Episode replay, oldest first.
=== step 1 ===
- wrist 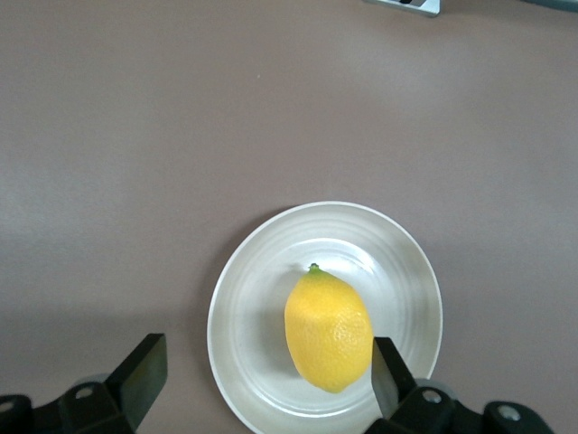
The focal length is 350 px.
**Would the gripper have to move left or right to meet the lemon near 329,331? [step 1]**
right

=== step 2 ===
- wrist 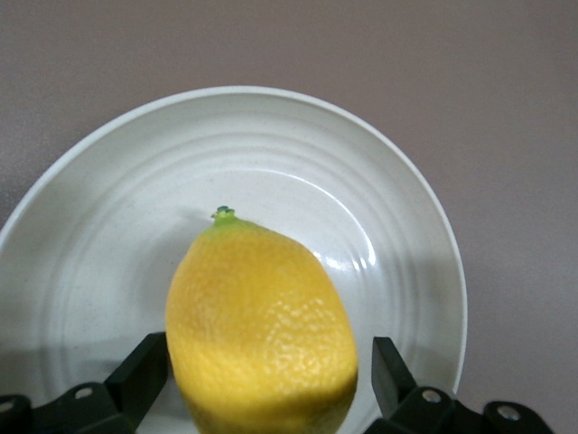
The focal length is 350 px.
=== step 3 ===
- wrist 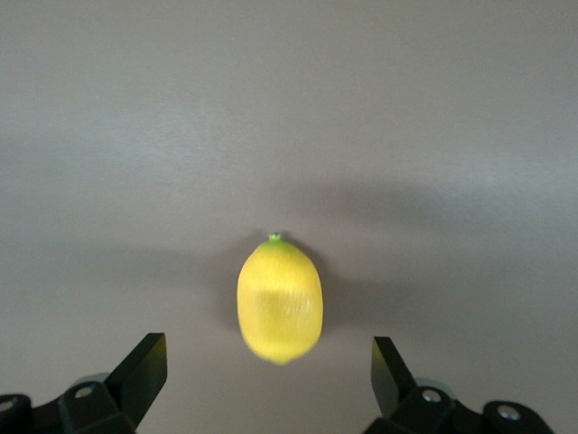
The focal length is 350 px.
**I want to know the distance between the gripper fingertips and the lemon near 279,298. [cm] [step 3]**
6.9 cm

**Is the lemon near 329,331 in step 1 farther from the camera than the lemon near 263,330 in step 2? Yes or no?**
yes

